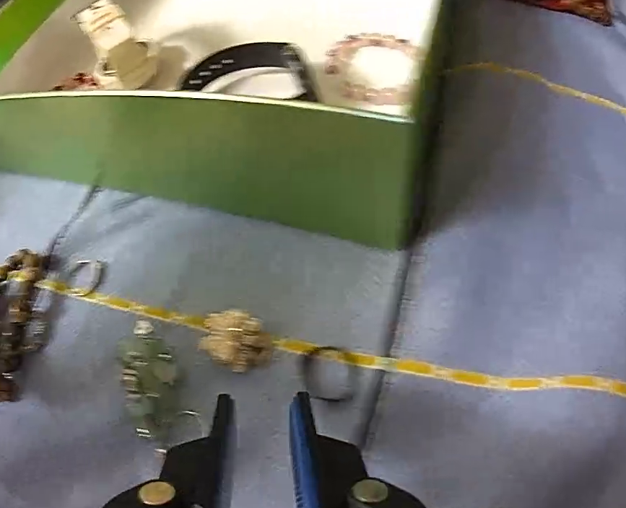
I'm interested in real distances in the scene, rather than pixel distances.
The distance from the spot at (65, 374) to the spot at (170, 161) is 100 millimeters.
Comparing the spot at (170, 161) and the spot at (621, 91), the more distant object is the spot at (621, 91).
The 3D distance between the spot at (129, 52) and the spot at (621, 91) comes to 273 millimeters.
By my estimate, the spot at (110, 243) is 192 millimeters from the camera.
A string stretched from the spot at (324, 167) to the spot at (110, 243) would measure 114 millimeters.
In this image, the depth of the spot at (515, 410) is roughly 134 millimeters.
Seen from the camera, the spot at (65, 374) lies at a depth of 161 millimeters.
